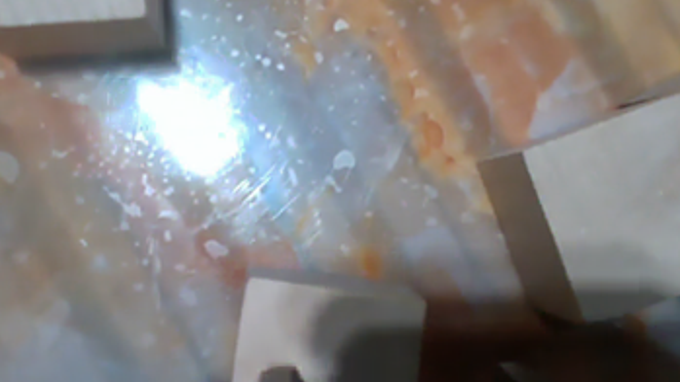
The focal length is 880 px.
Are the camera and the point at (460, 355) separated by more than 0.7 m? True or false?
false
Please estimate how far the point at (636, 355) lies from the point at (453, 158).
0.083 m
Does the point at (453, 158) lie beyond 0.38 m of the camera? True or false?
false
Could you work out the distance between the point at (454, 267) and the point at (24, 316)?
0.138 m
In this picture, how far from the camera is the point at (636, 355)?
0.288 m
